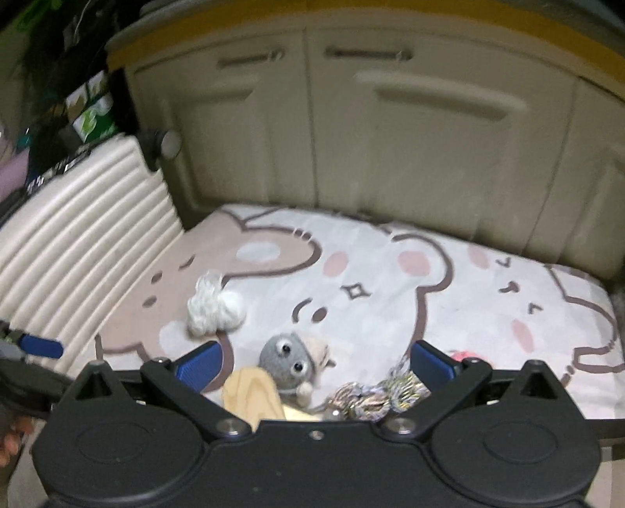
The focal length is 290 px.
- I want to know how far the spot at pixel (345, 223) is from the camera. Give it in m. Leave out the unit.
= 0.433
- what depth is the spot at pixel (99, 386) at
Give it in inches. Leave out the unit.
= 2.6
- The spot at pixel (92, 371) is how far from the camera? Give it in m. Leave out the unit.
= 0.067
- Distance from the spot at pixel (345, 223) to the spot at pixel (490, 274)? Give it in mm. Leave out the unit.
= 226
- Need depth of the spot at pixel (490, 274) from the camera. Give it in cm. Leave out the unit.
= 34.7
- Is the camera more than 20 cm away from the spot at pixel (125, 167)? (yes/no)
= Yes.
